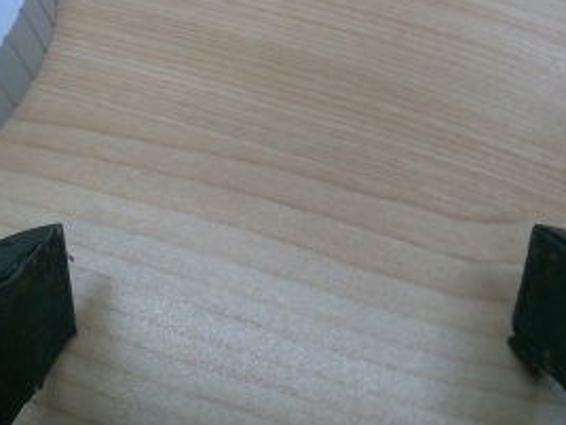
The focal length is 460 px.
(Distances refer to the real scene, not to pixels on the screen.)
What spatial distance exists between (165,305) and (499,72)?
4.29 inches

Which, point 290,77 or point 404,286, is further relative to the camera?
point 290,77

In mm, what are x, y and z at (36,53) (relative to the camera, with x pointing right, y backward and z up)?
(-68, -121, 44)

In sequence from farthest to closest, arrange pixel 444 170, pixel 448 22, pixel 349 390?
pixel 448 22 → pixel 444 170 → pixel 349 390

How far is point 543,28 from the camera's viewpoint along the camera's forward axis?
140 mm

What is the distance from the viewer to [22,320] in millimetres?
64

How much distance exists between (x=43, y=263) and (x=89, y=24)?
3.56 inches

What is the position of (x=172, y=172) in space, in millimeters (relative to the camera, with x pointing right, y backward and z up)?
(-27, -110, 10)

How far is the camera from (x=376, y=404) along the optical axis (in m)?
0.09

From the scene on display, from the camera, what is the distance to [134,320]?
0.09m

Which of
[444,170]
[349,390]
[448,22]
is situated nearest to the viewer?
[349,390]

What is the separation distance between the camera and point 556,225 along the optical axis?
4.36 inches

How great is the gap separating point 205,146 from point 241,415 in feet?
0.20

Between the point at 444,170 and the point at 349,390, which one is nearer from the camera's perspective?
the point at 349,390

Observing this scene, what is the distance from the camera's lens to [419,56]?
0.13m

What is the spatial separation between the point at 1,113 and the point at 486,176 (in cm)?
12.3

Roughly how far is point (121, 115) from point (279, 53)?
47mm

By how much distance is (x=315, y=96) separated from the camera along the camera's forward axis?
0.406 feet

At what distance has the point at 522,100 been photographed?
127mm

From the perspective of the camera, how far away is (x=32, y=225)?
0.10 metres

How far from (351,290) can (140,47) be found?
89mm

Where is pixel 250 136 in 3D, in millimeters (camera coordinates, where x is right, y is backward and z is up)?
(-8, -117, 19)

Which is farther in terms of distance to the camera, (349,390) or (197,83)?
(197,83)
